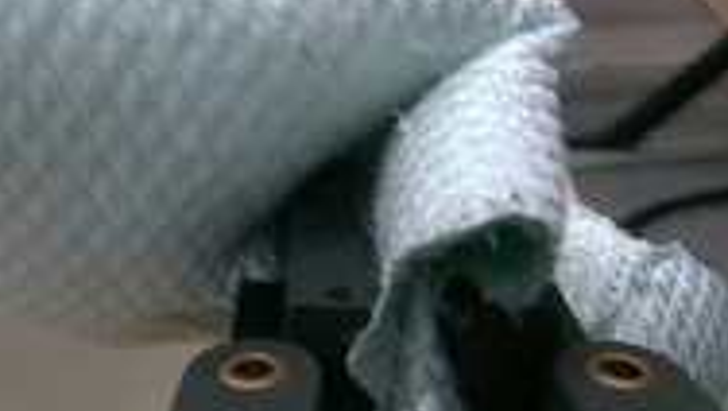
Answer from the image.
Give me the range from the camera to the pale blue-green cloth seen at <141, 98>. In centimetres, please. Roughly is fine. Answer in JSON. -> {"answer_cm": 9}
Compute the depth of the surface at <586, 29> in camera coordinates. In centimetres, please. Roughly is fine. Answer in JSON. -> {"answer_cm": 192}
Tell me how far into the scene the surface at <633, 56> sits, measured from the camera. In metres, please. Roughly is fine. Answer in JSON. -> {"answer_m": 1.81}
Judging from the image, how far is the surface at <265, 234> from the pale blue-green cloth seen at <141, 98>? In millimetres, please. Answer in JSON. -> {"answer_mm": 24}
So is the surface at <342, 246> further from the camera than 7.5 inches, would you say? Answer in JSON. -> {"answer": false}
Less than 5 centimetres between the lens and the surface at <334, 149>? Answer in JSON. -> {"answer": false}
